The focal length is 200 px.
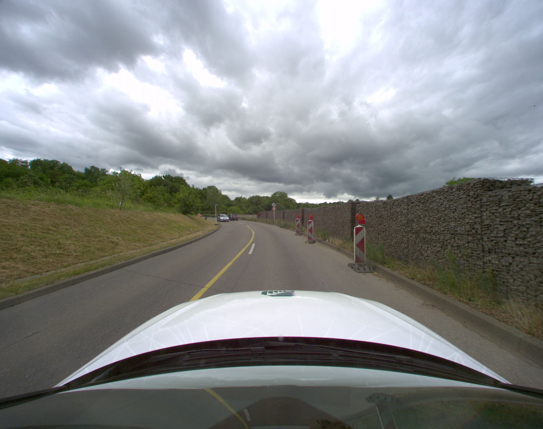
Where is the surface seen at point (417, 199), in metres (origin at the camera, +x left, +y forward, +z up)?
(-3.76, 5.37, 0.37)

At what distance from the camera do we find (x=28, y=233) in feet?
21.1

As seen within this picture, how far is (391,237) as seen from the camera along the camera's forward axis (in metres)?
6.53

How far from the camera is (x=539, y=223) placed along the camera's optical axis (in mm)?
2878

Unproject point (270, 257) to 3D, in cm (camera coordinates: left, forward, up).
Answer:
(17, 738, -157)

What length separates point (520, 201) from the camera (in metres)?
3.09

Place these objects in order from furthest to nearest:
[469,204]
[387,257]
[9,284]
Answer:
[387,257]
[9,284]
[469,204]

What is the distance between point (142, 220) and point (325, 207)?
39.2 ft

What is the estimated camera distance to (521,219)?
10.1ft

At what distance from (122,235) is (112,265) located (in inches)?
182

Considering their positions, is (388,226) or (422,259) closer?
(422,259)

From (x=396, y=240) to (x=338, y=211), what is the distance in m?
5.05

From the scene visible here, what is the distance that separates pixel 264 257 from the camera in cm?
745

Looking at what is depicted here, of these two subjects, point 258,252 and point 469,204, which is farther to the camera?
point 258,252

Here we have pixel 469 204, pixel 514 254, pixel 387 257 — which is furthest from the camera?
pixel 387 257

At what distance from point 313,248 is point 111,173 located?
66.5m

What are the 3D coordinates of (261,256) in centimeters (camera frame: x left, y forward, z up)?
(52, 754, -158)

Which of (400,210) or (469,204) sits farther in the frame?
(400,210)

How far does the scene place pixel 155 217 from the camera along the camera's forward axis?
14.9 metres

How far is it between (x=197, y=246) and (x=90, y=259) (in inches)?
166

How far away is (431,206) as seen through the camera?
16.0 feet

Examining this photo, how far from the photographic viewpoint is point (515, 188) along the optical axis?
10.4 feet

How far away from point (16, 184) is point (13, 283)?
792cm
